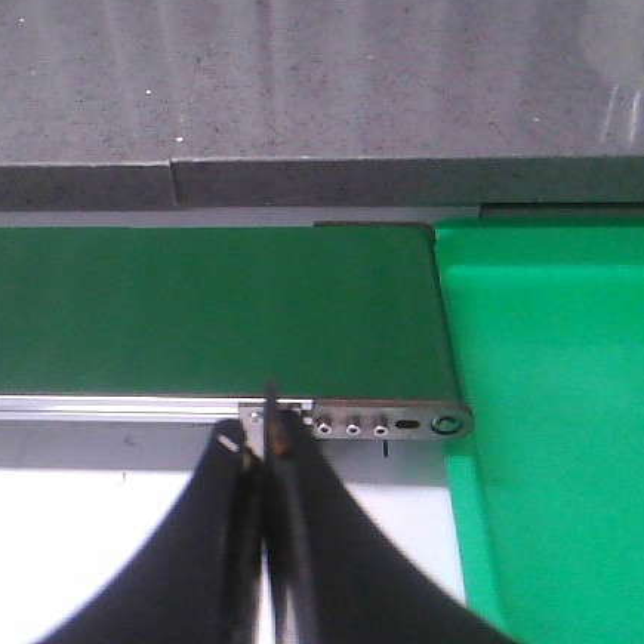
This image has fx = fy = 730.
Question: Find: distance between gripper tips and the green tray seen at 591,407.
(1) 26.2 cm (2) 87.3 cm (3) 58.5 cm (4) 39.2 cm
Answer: 4

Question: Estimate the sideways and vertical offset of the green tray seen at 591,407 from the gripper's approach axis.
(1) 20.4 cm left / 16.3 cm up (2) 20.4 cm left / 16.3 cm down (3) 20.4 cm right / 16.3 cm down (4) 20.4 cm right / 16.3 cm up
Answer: 3

